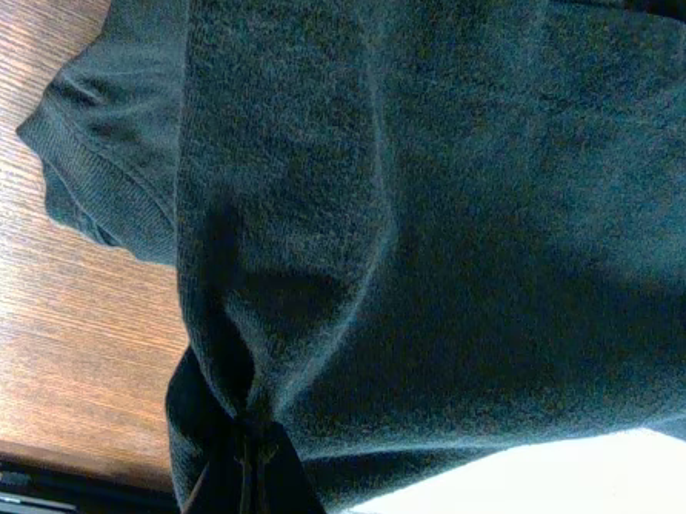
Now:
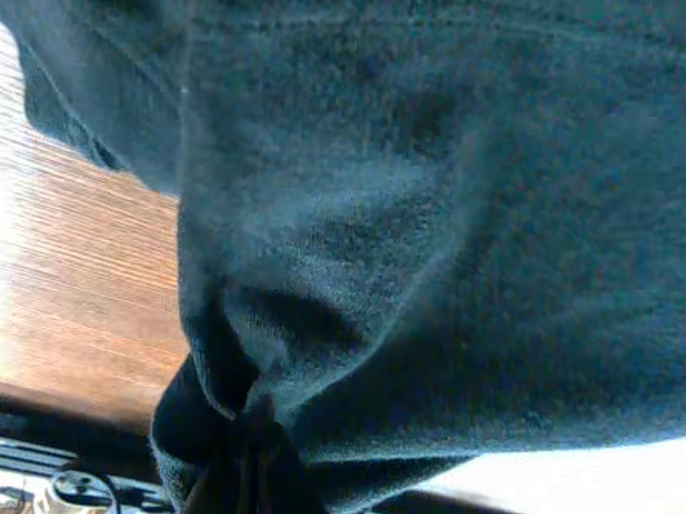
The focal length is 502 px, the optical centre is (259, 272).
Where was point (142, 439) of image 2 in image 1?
[134, 489]
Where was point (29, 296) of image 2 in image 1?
[37, 359]
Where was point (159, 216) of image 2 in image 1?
[142, 288]
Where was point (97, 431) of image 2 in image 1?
[93, 484]
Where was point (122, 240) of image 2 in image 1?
[113, 309]
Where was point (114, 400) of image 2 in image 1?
[109, 453]
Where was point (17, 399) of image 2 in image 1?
[21, 457]
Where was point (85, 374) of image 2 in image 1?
[83, 428]
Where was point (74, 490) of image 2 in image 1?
out of view
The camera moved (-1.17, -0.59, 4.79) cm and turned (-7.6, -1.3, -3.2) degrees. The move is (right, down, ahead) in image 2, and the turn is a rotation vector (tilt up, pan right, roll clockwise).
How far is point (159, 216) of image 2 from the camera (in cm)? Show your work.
Same point in image 1: (142, 288)
Lens distortion: small
Without the rotation = (142, 288) rotated by (7.6, 1.3, 3.2) degrees = (155, 215)
Parallax in x = 155 − 159 = -4 px, too small to triangulate
Depth ≈ 16.8 cm
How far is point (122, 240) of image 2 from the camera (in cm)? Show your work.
Same point in image 1: (113, 309)
Lens distortion: small
Without the rotation = (113, 309) rotated by (7.6, 1.3, 3.2) degrees = (125, 234)
Parallax in y = 234 − 240 = -6 px, too small to triangulate
Depth ≈ 17.8 cm
